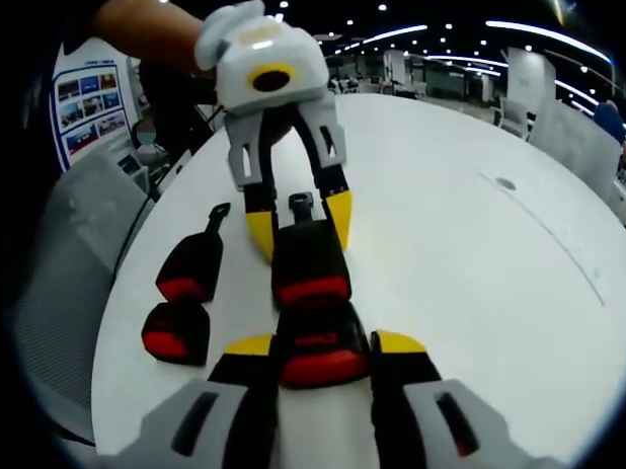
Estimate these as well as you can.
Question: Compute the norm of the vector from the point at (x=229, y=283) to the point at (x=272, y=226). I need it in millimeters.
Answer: roughly 63 millimetres

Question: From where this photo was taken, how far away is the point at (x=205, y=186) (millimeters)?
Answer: Its depth is about 338 millimetres.

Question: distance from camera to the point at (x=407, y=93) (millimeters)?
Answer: 3912 millimetres.

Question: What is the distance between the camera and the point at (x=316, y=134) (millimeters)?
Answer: Looks like 154 millimetres.

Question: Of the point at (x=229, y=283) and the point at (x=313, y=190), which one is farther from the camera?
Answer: The point at (x=313, y=190) is the more distant one.

